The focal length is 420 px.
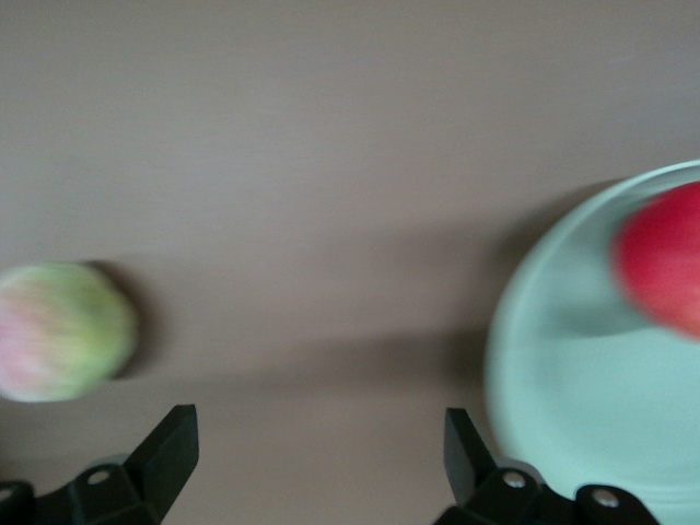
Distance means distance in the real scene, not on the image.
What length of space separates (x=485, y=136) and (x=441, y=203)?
4.7cm

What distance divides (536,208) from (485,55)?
94 mm

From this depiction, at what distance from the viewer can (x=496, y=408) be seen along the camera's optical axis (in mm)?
270

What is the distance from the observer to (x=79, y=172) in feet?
0.893

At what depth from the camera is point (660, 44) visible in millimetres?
234

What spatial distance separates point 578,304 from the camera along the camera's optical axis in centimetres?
24.7

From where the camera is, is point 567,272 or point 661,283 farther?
point 567,272

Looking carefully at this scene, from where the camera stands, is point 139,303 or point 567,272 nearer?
point 567,272

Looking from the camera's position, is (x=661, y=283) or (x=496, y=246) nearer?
(x=661, y=283)

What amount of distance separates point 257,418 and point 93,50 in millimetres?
257

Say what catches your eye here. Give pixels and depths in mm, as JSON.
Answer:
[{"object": "green plate", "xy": [547, 383], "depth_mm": 255}, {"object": "peach", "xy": [60, 331], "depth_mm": 232}, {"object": "red fruit", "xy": [662, 257], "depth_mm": 192}]

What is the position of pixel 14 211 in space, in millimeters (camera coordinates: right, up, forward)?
(-226, 35, 280)

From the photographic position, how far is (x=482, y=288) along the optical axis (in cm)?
26.0

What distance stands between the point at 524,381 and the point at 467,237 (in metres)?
0.092

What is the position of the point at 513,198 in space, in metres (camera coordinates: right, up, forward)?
(0.096, 0.039, 0.251)

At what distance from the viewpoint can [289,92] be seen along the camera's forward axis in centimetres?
25.4

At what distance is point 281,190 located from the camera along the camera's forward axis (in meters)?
0.263

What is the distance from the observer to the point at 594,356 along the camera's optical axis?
0.252m
